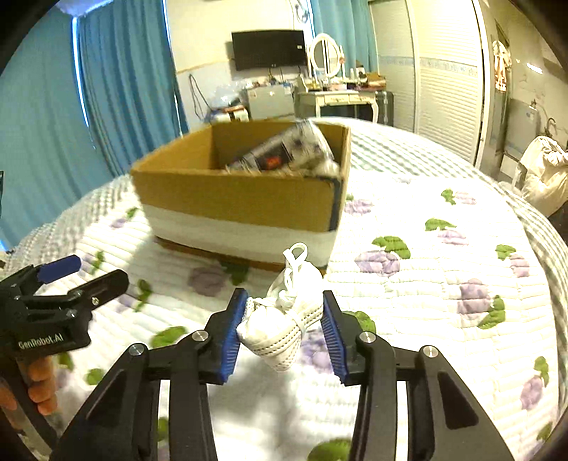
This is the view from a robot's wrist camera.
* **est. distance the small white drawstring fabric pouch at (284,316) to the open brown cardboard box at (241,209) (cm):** 10
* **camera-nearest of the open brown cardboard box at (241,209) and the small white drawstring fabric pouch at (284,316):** small white drawstring fabric pouch
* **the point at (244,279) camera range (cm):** 21
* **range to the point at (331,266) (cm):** 22
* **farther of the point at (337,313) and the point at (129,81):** point at (129,81)
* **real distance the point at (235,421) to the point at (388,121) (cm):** 270
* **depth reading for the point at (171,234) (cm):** 22
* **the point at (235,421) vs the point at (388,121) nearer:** point at (235,421)
